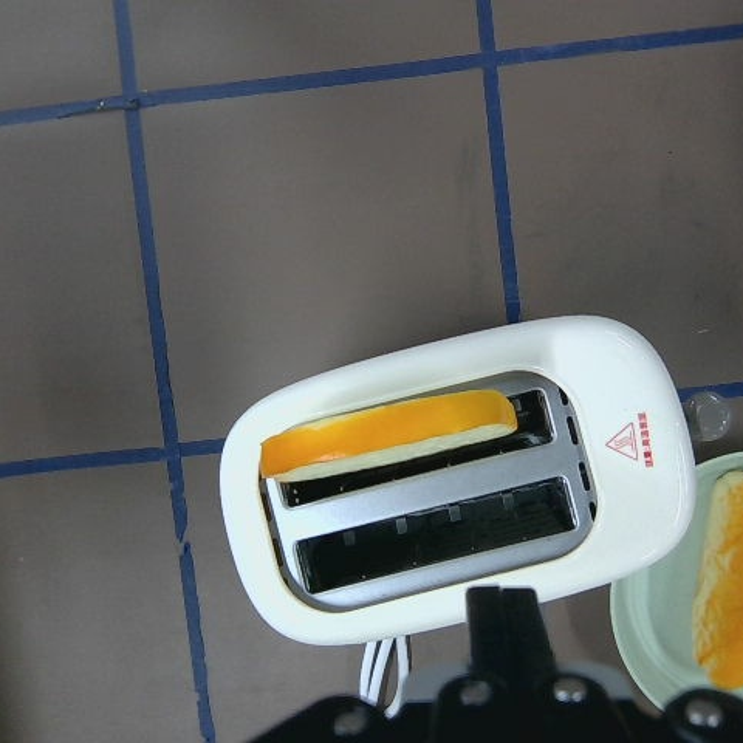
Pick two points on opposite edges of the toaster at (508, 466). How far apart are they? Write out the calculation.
Actual span: about 21.6 cm
Edges: (227, 537), (684, 422)
Apparent span = sqrt((684 - 227)^2 + (537 - 422)^2) = 471 px
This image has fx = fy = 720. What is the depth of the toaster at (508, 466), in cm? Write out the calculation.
Distance from the camera = focal length * actual span / apparent span = 720 * 21.6 / 471 = 33.0 cm
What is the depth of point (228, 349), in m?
0.489
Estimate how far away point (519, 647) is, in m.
0.128
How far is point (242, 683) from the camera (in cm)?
50.4
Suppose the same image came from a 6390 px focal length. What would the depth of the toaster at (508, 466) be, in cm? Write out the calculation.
Distance from the camera = focal length * actual span / apparent span = 6390 * 21.6 / 471 = 293.0 cm
